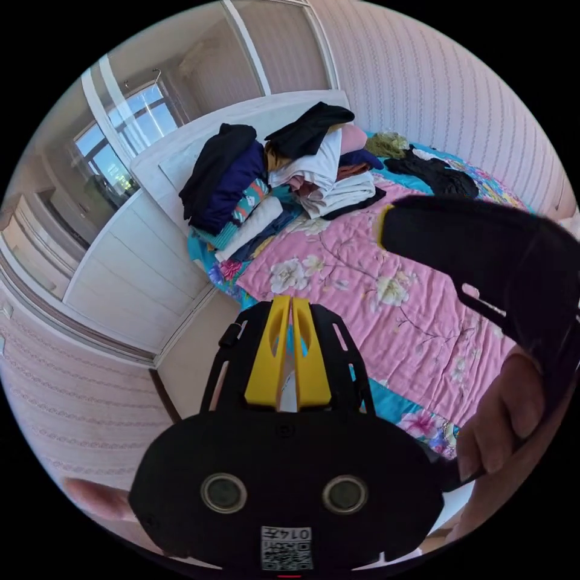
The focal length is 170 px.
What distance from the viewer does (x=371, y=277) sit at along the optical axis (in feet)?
1.667

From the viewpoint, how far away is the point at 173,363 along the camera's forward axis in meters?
1.365

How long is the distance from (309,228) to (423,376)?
66.1cm

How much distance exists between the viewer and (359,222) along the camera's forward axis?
2.091 ft

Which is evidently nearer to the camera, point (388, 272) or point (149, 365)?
point (388, 272)

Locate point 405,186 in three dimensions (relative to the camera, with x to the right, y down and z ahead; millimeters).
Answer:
(631, -615, 711)

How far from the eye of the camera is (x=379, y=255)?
535 mm

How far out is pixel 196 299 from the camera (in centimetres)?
152.8

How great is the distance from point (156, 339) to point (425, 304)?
2007mm

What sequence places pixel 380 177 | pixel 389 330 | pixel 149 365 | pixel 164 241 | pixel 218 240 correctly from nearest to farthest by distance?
1. pixel 389 330
2. pixel 218 240
3. pixel 380 177
4. pixel 164 241
5. pixel 149 365

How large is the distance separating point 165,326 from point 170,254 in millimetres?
741

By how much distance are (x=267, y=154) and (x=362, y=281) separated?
20.76 inches

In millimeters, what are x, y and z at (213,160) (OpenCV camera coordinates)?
(-256, -440, 408)

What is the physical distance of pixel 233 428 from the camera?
45 millimetres

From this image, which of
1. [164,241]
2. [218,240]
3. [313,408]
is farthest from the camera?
[164,241]

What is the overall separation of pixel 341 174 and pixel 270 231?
1.230 ft

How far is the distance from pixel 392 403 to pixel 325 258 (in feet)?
1.645

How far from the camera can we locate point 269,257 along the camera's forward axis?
648 mm

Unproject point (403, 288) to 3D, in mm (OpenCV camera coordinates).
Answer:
(346, -25, 464)

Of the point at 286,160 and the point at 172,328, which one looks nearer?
the point at 286,160

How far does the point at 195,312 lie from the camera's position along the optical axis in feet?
5.040

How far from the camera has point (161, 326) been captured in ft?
4.306
